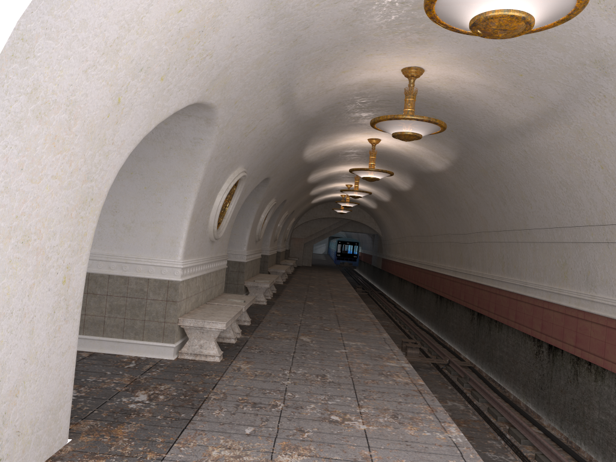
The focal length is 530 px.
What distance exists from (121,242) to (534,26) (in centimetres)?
517

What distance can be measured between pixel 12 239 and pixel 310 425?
296 centimetres

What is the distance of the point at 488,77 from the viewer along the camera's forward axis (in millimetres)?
6742

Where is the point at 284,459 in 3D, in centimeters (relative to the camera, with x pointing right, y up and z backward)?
(-18, -168, -393)

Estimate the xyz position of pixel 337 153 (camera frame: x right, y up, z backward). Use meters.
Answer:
(0.76, 1.97, -13.58)

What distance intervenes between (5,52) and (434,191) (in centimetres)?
1308

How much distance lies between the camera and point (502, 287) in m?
11.1

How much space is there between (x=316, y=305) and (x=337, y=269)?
18812 mm

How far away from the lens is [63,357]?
12.1ft

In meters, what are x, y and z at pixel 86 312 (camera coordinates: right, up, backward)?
(-2.75, -1.01, -6.64)

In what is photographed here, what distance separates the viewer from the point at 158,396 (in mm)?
5110

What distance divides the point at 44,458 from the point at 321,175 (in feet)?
46.6

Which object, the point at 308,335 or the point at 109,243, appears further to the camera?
the point at 308,335

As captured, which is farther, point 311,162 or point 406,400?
point 311,162

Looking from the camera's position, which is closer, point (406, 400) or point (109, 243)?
point (406, 400)

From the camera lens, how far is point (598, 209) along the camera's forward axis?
7.06 m

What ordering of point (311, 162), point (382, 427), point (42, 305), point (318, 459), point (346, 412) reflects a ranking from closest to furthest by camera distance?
point (42, 305) → point (318, 459) → point (382, 427) → point (346, 412) → point (311, 162)

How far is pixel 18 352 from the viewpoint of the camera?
3.11 meters

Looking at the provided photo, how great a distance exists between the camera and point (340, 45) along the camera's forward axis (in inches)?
232

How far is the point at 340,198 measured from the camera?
2844 cm

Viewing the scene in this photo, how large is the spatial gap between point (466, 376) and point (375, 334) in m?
2.49

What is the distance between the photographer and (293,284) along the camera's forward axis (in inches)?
754

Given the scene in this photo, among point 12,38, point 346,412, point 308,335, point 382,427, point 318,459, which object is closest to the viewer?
point 12,38
